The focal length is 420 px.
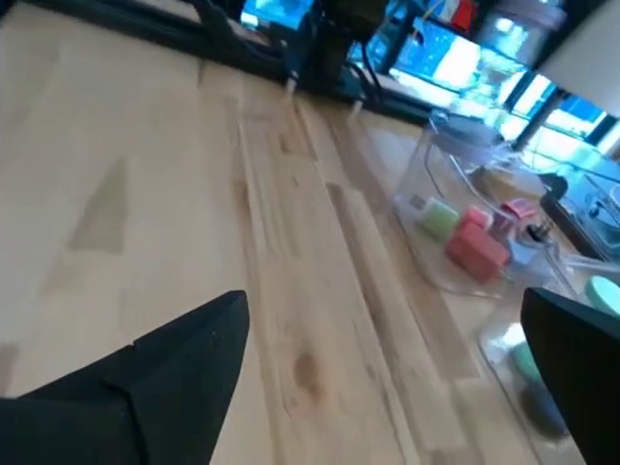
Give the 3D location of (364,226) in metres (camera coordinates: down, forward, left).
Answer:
(-0.006, 0.421, -0.057)

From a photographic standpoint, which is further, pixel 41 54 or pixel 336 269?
pixel 41 54

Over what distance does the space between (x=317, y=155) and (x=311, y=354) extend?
26.7cm

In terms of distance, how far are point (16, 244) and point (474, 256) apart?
38.0 centimetres

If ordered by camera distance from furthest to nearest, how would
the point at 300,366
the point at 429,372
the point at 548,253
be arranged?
the point at 548,253
the point at 429,372
the point at 300,366

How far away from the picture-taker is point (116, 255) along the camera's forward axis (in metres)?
0.291

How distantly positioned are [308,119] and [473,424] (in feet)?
1.320

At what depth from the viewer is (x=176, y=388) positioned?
7.3 centimetres

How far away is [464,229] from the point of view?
42.0cm

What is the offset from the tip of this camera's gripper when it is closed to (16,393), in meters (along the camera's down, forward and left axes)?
(0.058, 0.106, 0.161)

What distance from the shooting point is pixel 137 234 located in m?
0.310

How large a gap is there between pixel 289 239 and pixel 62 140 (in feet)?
0.644

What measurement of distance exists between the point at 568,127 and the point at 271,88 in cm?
470.3

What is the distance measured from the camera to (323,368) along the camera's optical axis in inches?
11.14

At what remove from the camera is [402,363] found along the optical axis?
1.016ft

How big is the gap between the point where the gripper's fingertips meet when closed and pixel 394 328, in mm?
239

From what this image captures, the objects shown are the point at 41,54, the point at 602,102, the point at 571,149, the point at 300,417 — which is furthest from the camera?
the point at 571,149

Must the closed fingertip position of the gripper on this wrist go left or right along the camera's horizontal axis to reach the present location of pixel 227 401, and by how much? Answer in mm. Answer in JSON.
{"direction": "left", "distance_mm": 40}

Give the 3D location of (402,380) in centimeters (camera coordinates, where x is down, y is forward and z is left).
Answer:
(10.8, 29.9, -6.8)

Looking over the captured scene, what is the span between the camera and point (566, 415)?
3.32 inches

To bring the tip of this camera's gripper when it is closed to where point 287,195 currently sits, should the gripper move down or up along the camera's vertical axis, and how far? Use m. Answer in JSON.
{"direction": "up", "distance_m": 0.054}

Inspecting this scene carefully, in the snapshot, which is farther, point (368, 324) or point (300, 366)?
point (368, 324)

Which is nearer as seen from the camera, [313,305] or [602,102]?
[313,305]

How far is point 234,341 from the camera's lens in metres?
0.097

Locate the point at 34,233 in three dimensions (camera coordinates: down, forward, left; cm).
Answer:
(0.0, 28.1, 17.3)

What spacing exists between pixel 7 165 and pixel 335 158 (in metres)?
0.309

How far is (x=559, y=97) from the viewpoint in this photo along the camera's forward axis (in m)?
0.533
